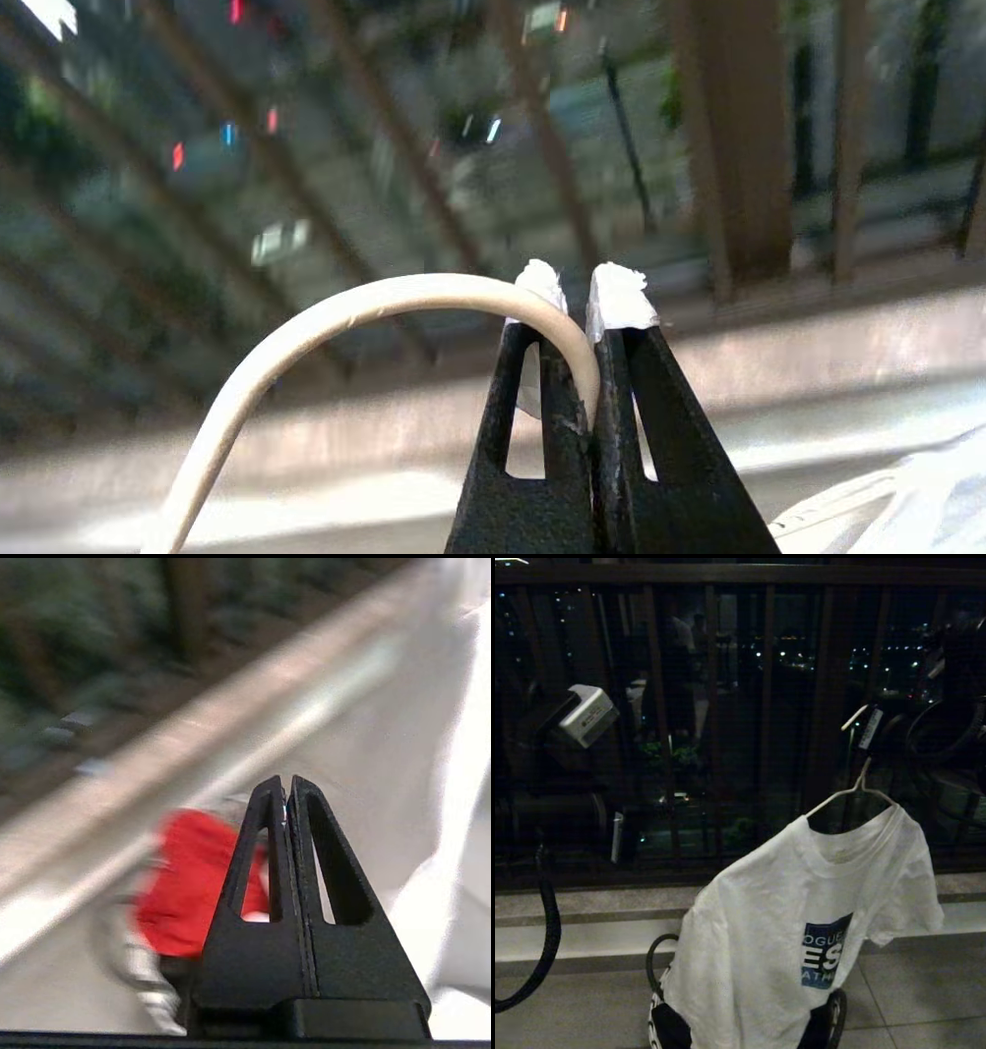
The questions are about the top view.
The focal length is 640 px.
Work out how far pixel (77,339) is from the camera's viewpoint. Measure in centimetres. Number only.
86.2
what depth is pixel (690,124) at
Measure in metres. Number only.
0.554
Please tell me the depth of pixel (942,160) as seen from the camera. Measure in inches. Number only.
25.5
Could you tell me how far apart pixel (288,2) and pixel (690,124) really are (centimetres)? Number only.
34.4
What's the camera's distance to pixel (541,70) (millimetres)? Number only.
550
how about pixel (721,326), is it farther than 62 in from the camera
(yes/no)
no
